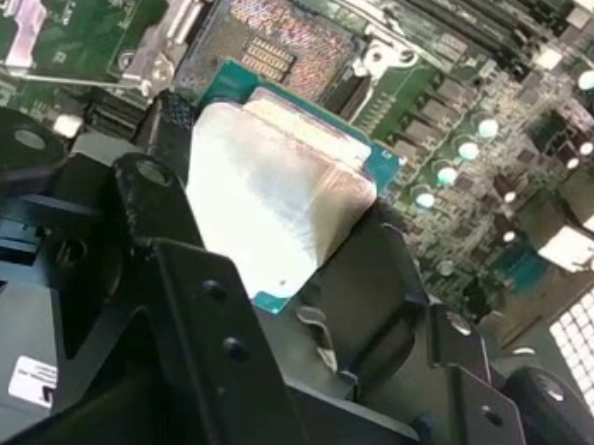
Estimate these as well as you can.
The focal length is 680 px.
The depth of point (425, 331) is 11.7 cm.
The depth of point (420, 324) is 12.1 cm.
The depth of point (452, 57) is 27.4 cm.
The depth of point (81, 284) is 10.5 cm.
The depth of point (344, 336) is 13.9 cm.
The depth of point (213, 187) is 14.2 cm.
